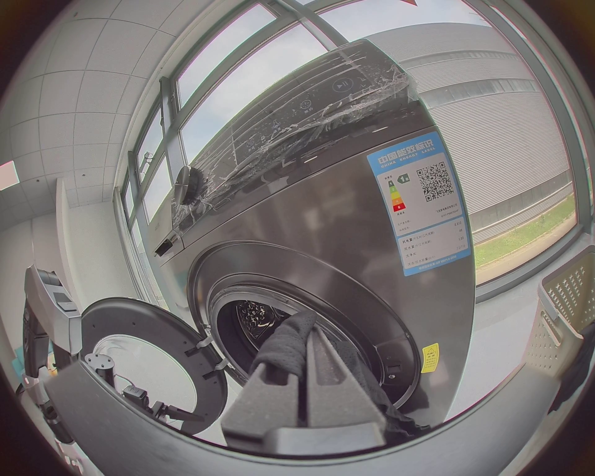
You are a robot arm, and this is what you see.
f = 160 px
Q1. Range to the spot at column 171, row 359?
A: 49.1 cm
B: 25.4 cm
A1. B: 25.4 cm

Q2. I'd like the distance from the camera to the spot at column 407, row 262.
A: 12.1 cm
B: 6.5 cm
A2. A: 12.1 cm

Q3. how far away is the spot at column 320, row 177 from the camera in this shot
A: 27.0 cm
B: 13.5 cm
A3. B: 13.5 cm

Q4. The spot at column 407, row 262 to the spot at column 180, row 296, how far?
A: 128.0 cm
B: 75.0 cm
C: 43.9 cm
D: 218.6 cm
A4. C: 43.9 cm

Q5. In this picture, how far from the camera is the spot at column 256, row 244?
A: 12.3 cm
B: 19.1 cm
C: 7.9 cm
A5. B: 19.1 cm

